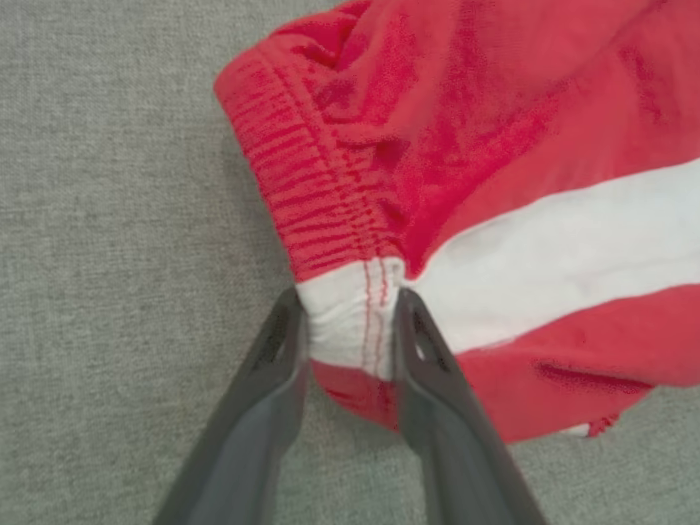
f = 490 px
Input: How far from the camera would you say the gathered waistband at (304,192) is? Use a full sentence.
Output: The gathered waistband at (304,192) lies at roughly 100 millimeters from the camera.
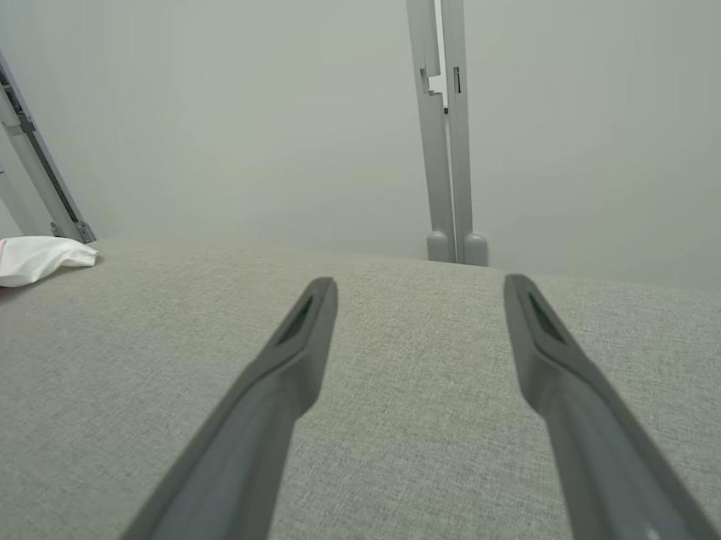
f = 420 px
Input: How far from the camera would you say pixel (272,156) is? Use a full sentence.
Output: Pixel (272,156) lies at roughly 811 millimeters from the camera.
